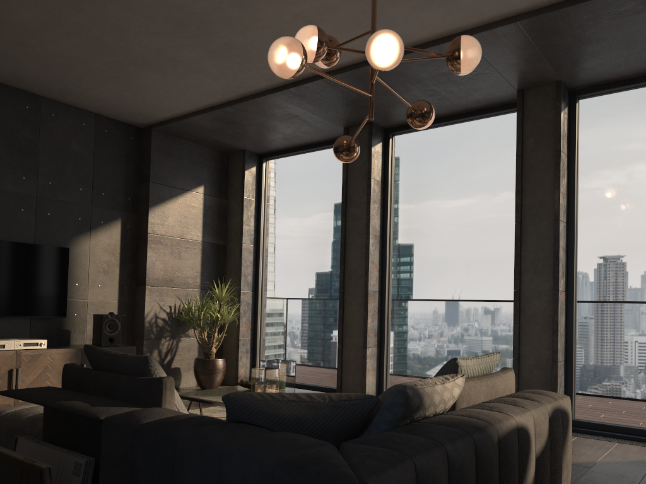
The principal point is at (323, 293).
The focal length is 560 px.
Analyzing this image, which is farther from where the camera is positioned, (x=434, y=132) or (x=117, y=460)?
(x=434, y=132)

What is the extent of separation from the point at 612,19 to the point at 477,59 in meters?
1.54

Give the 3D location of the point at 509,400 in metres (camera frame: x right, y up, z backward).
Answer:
(0.83, -0.48, -2.47)

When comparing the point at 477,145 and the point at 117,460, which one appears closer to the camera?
the point at 117,460

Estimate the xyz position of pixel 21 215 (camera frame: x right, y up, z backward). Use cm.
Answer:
(-294, 76, -543)

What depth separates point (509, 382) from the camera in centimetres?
287

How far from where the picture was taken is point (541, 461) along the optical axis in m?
2.37

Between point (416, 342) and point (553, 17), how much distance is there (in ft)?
10.5

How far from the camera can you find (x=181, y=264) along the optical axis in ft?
22.0

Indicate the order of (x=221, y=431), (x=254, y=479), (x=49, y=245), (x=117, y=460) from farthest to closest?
(x=49, y=245), (x=117, y=460), (x=221, y=431), (x=254, y=479)

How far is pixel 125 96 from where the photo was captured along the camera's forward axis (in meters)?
5.53

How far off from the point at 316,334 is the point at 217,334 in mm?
1378

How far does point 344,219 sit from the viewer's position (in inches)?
240

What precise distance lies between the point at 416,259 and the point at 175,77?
294 cm

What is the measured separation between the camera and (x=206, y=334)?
21.6 ft

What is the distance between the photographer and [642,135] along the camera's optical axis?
183 inches

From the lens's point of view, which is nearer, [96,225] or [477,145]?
[477,145]

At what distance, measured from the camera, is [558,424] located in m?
2.58

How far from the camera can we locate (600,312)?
478 centimetres

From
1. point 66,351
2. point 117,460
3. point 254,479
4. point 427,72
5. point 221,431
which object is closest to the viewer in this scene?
point 254,479

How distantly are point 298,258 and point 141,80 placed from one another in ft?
8.83

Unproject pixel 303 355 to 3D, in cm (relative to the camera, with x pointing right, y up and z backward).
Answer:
(-23, -76, -675)

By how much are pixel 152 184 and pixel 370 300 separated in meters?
2.84
